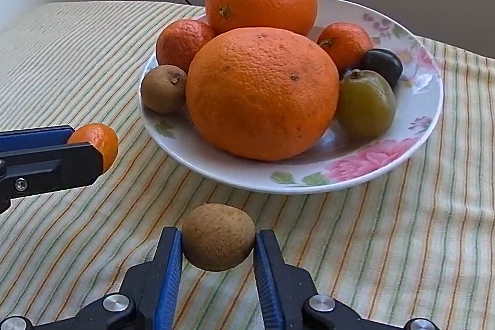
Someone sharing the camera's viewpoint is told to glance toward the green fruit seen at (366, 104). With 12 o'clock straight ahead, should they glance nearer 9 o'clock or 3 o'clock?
3 o'clock
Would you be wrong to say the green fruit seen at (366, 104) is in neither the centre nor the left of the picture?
no
